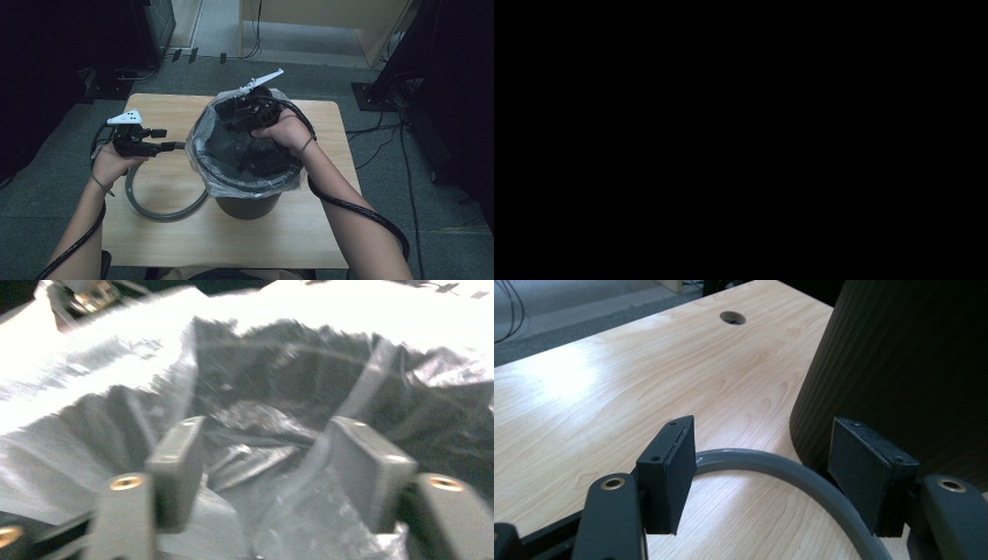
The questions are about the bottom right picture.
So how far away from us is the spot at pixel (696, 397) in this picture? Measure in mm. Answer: Around 316 mm.
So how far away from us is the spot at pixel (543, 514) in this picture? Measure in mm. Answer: Around 201 mm.
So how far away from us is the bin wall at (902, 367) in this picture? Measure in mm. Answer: Around 163 mm.
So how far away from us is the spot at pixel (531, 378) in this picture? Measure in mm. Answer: Around 287 mm.
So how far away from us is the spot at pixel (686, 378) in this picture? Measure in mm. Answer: Around 335 mm.
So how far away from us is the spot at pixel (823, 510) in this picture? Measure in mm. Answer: Around 250 mm.
